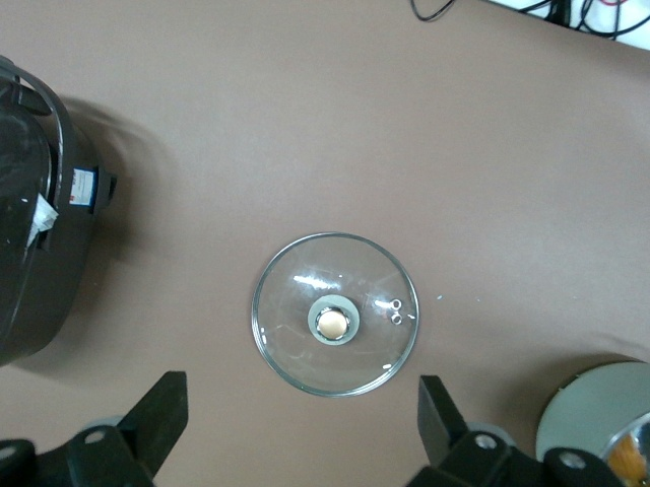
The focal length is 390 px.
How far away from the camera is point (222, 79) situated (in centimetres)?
56.6

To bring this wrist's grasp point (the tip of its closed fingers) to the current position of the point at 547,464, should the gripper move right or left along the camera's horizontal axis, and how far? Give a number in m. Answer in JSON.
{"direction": "right", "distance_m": 0.065}

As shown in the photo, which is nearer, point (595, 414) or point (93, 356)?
point (595, 414)

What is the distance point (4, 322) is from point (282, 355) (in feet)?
1.11

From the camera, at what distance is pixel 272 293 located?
1.887 ft

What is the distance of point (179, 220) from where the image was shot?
58.1 cm

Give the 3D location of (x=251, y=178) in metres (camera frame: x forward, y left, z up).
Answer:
(0.572, 0.112, 0.101)

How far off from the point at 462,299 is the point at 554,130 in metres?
0.27

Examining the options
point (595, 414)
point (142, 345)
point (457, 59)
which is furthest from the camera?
point (142, 345)

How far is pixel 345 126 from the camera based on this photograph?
56.0cm

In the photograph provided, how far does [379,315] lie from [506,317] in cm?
18.1

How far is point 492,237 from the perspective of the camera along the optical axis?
0.56m

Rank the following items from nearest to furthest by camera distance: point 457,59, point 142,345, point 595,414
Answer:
point 595,414 → point 457,59 → point 142,345

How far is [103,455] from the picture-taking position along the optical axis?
96 mm

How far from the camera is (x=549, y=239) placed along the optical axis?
55.2 centimetres

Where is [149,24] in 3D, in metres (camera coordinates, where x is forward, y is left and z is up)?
(0.568, 0.260, 0.325)

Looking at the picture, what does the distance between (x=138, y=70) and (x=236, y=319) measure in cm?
39.3

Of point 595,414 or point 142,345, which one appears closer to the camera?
point 595,414

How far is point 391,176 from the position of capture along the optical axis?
0.56 meters

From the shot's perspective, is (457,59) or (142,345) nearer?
(457,59)

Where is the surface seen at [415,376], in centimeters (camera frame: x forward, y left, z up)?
(57.2, -12.8, -18.8)

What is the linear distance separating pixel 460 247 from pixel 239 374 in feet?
1.23

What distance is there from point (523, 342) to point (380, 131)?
1.197 ft

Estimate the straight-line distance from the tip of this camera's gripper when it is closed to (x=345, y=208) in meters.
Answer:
0.42

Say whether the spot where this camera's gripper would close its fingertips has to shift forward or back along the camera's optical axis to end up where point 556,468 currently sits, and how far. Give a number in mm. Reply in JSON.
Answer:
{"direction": "back", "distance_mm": 70}

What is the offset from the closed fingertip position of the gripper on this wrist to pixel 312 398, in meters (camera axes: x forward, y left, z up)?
(0.418, 0.013, -0.161)

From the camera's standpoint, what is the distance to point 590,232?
0.55 m
